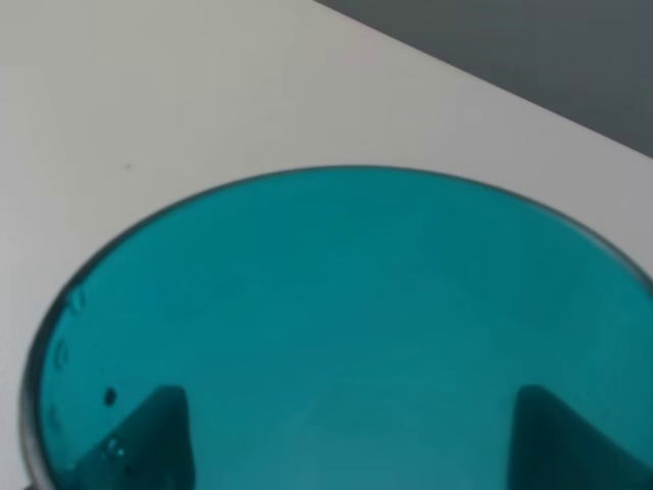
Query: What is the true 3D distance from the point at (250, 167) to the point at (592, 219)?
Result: Around 129 mm, point to point.
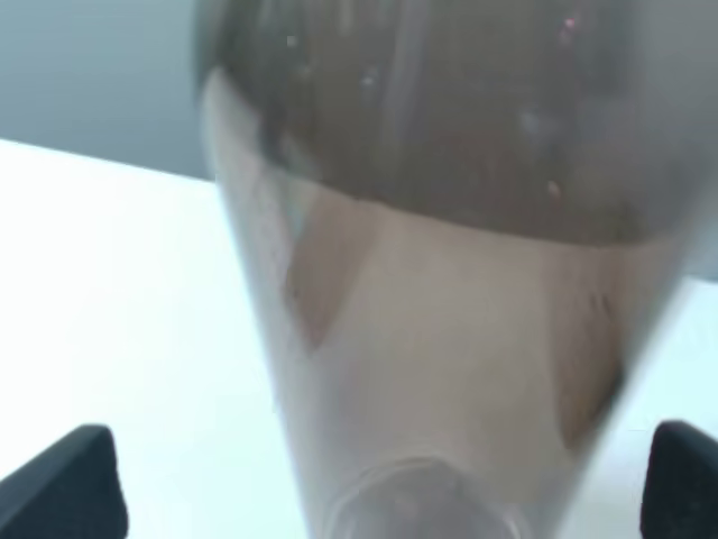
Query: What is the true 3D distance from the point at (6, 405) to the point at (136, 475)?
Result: Around 55 mm, point to point.
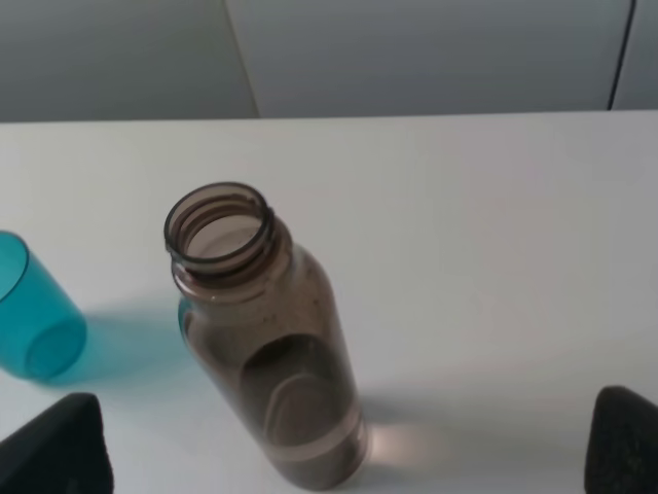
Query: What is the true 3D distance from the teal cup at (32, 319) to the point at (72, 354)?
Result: Around 48 mm, point to point.
